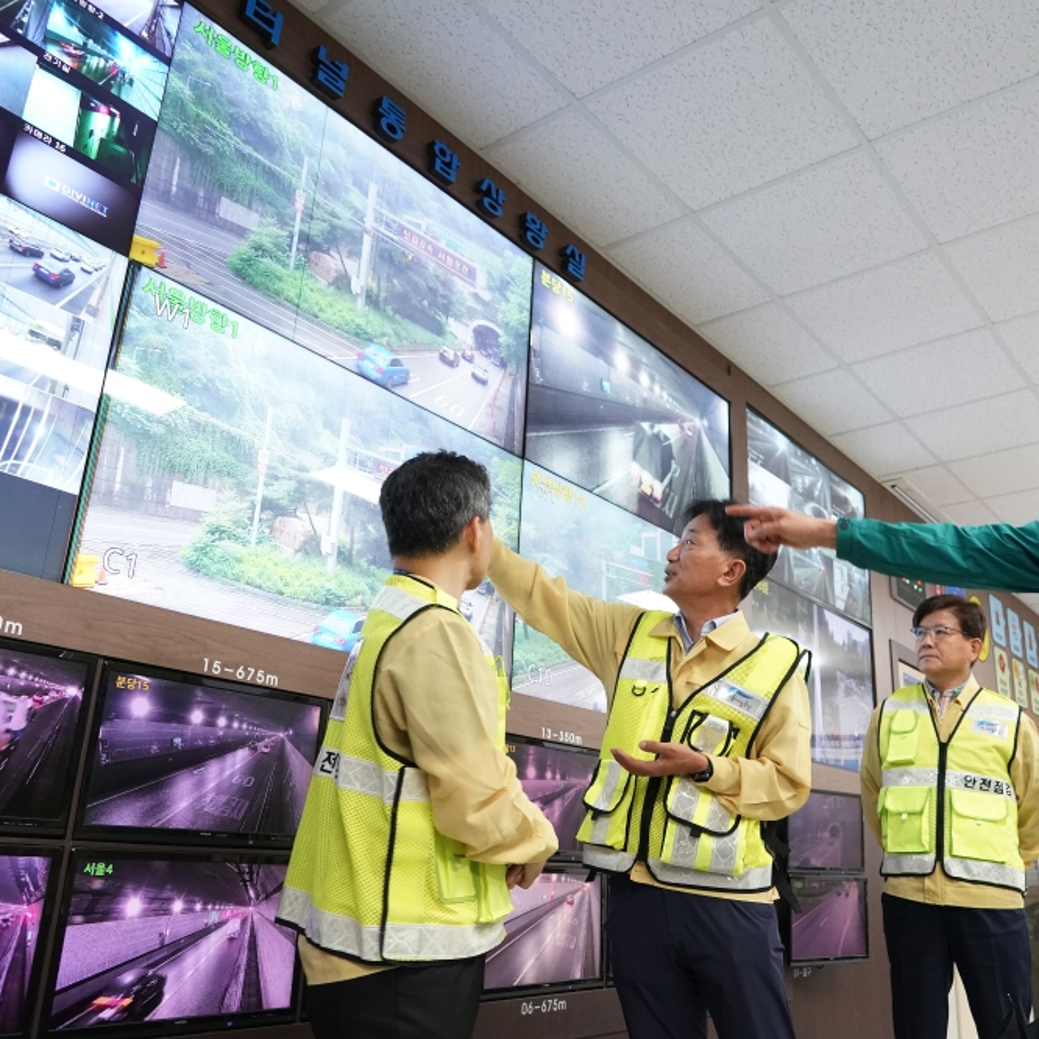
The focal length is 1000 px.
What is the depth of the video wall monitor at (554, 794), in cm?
311.5
